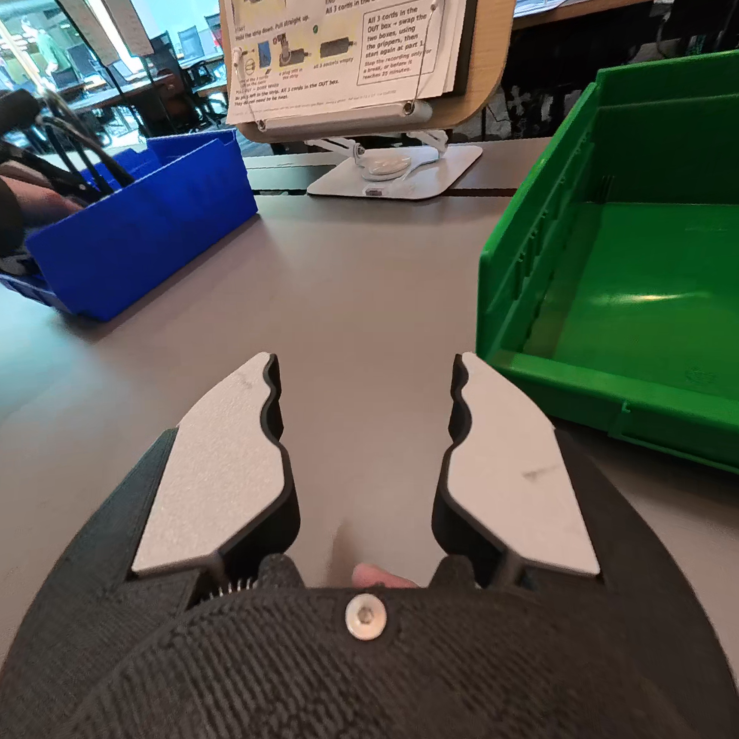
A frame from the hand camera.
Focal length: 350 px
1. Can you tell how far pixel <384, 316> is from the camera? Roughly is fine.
approximately 30 centimetres
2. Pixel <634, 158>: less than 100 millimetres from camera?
no
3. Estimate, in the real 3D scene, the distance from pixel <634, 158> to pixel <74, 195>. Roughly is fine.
approximately 58 centimetres
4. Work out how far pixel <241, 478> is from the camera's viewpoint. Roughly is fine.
approximately 7 centimetres
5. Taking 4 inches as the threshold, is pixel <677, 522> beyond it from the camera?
yes
